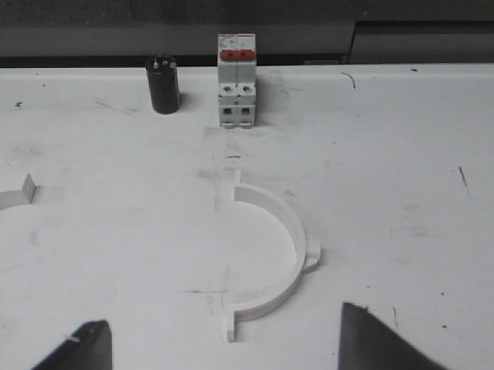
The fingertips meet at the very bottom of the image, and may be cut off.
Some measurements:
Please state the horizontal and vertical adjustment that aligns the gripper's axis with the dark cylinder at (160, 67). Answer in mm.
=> Move 62 millimetres to the left and 48 millimetres up.
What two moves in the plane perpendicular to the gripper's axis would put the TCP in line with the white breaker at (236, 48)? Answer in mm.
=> The in-plane displacement from the gripper axis to the white breaker at (236, 48) amounts to 10 millimetres to the right and 66 millimetres up.
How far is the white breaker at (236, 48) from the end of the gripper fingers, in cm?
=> 37.4 centimetres, roughly.
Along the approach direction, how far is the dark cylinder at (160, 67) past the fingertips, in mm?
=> Approx. 381 millimetres.
